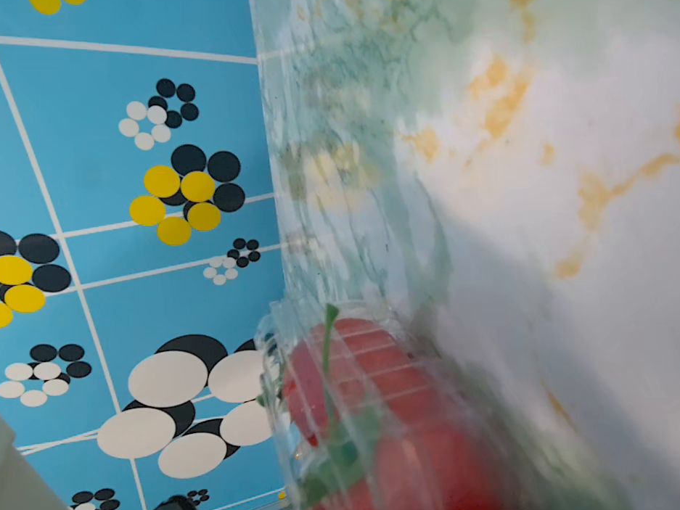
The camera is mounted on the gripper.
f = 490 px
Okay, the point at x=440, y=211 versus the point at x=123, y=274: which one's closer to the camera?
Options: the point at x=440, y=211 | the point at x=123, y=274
the point at x=440, y=211
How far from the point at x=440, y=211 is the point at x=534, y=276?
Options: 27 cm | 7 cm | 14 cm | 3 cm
3 cm
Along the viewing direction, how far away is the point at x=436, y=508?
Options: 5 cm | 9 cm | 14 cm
9 cm
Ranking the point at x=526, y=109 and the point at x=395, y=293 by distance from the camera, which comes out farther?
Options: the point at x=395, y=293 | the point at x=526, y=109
the point at x=395, y=293
